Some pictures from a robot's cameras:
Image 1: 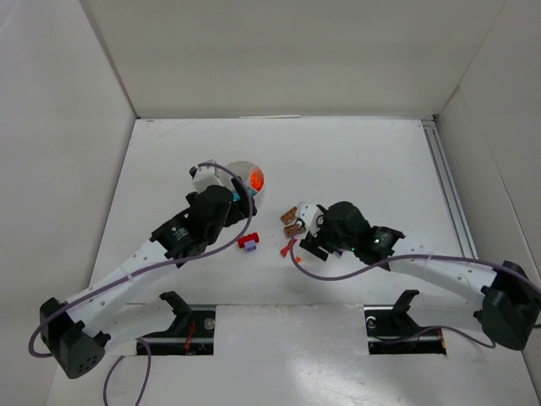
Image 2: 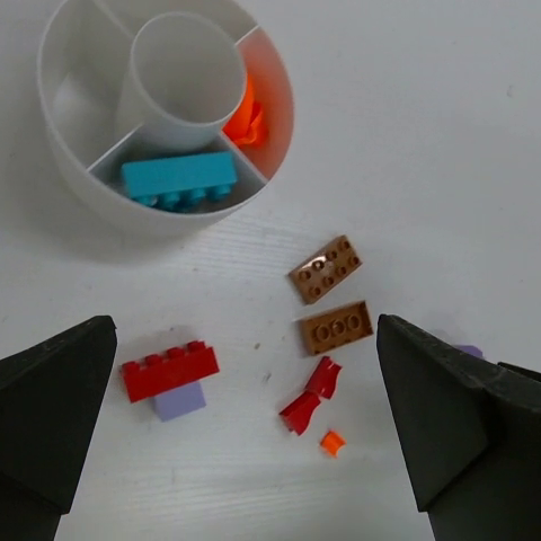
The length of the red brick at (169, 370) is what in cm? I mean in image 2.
Probably 6.4 centimetres.

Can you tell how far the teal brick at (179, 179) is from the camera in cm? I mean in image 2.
Around 25.0 centimetres.

